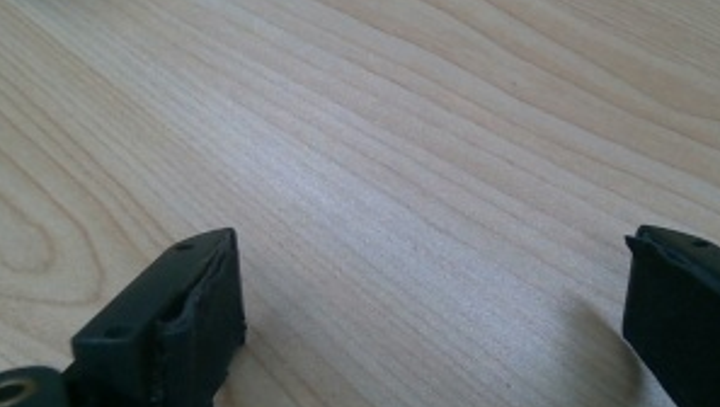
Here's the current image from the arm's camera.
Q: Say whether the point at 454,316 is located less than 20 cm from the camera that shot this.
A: Yes.
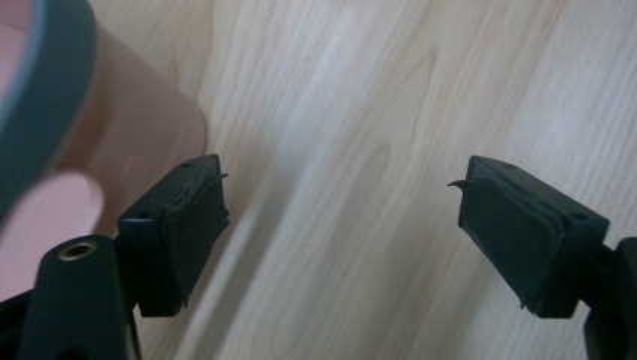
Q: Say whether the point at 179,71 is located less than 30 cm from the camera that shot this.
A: Yes.
